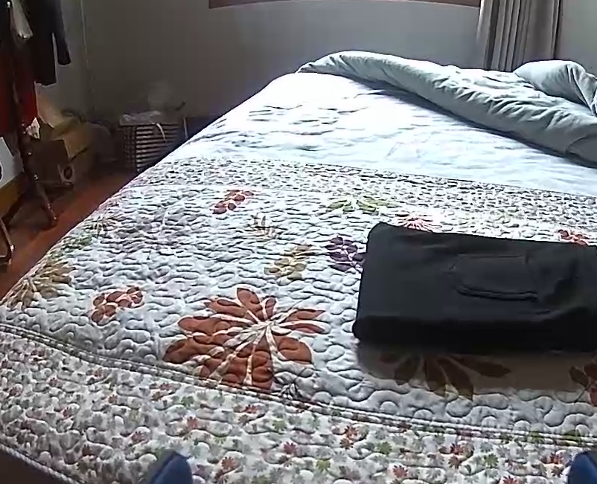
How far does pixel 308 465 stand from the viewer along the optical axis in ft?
1.22

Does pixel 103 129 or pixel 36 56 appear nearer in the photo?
pixel 36 56

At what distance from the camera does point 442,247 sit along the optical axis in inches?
23.51

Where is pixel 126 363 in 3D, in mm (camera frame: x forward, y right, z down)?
(501, -209, 134)

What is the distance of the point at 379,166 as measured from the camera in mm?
1042

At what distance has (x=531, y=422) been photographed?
1.267ft

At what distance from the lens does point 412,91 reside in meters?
1.55

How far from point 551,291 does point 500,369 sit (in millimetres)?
121

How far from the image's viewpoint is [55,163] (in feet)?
7.61

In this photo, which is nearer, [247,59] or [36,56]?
[36,56]

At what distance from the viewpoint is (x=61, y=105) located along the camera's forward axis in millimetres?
2551

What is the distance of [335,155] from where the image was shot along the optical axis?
110.8 centimetres

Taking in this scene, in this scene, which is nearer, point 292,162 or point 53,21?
point 292,162

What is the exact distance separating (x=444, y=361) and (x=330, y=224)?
0.35 meters

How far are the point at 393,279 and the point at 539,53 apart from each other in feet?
6.46

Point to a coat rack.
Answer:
(5, 28)

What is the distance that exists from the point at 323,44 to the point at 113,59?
1.34 m

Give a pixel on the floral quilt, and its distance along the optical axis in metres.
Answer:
(301, 423), 0.416 metres

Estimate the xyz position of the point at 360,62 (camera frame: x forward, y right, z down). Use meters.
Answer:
(1.712, 0.218, -0.723)
